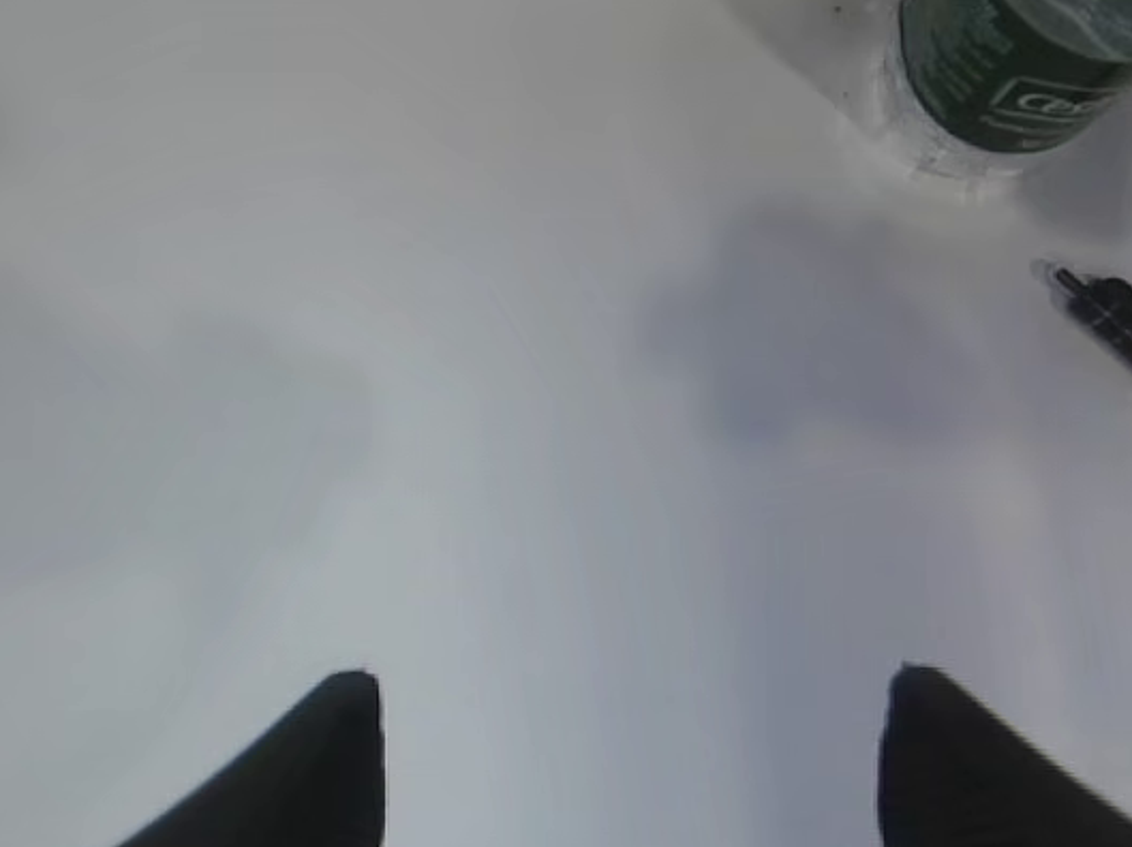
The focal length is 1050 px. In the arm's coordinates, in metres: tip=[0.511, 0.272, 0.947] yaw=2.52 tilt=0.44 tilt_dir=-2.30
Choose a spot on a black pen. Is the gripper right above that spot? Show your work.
Black pen: pixel (1109, 309)
Where the gripper would land: (590, 623)
Gap right in the picture ~ 0.145 m
Gap up in the picture ~ 0.089 m
Picture right, in the arm's axes = (cos(yaw), sin(yaw)) = (cos(2.52), sin(2.52)) = (-0.813, 0.582)
Picture up, in the arm's axes = (-sin(yaw), cos(yaw)) = (-0.582, -0.813)
Move = gap right * picture right + gap up * picture up = 0.145 * (-0.813, 0.582) + 0.089 * (-0.582, -0.813) = (-0.170, 0.012) m
New position = tip + move = (0.511, 0.272) + (-0.170, 0.012) = (0.341, 0.284) m
Distance to move = sqrt((-0.170)**2 + 0.012**2) = 0.170 m
Lined up (within 0.02 m)? 0.170 >= 0.02, so no
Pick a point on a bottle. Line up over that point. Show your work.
Bottle: pixel (993, 75)
Where the gripper would land: (590, 623)
Gap right in the picture ~ 0.096 m
Gap up in the picture ~ 0.137 m
Picture right, in the arm's axes = (cos(yaw), sin(yaw)) = (cos(2.52), sin(2.52)) = (-0.813, 0.582)
Picture up, in the arm's axes = (-sin(yaw), cos(yaw)) = (-0.582, -0.813)
Move = gap right * picture right + gap up * picture up = 0.096 * (-0.813, 0.582) + 0.137 * (-0.582, -0.813) = (-0.158, -0.056) m
New position = tip + move = (0.511, 0.272) + (-0.158, -0.056) = (0.353, 0.216) m
Distance to move = sqrt((-0.158)**2 + (-0.056)**2) = 0.168 m
Lined up to begin with (within 0.02 m)? 0.168 >= 0.02, so no
